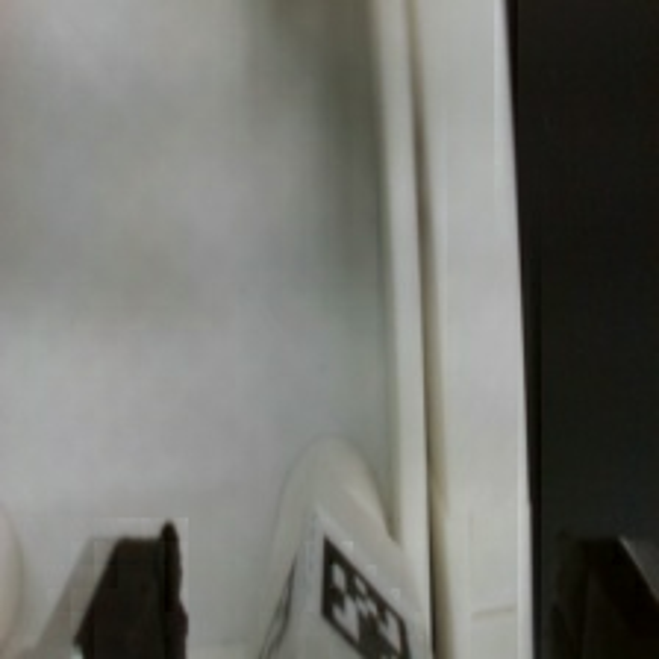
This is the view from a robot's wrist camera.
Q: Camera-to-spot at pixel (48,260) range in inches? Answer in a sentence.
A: The z-distance from the camera to the spot at pixel (48,260) is 5.6 inches.
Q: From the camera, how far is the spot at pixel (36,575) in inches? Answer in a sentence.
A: The distance between the lens and the spot at pixel (36,575) is 5.9 inches.
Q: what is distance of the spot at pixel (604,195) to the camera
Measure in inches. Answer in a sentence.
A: The z-distance from the camera to the spot at pixel (604,195) is 5.6 inches.
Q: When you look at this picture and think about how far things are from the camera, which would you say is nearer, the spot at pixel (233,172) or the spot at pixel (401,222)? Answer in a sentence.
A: Depth-wise, of the spot at pixel (233,172) and the spot at pixel (401,222), the nearer is the spot at pixel (401,222).
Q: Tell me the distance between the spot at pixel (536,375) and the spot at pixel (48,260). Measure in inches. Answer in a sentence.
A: The distance from the spot at pixel (536,375) to the spot at pixel (48,260) is 6.0 inches.
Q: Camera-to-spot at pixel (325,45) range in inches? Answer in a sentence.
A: From the lens, the spot at pixel (325,45) is about 5.4 inches away.
